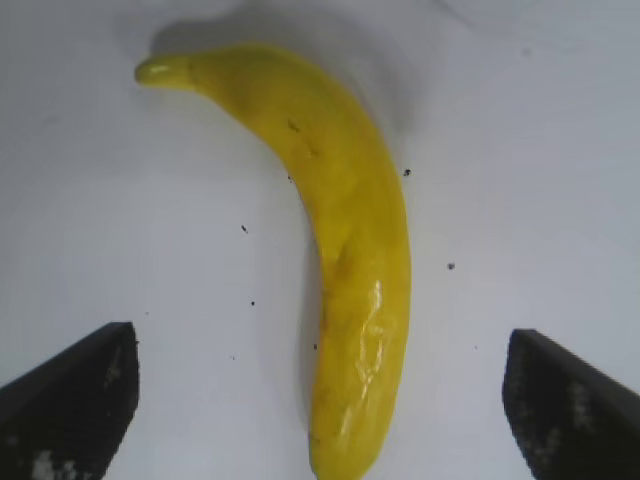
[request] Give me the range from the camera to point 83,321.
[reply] 7.9 inches
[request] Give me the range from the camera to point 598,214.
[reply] 7.5 inches
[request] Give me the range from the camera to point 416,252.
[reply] 7.6 inches
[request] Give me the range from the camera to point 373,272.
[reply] 6.8 inches
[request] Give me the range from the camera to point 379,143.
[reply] 7.1 inches
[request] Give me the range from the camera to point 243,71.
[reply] 6.8 inches
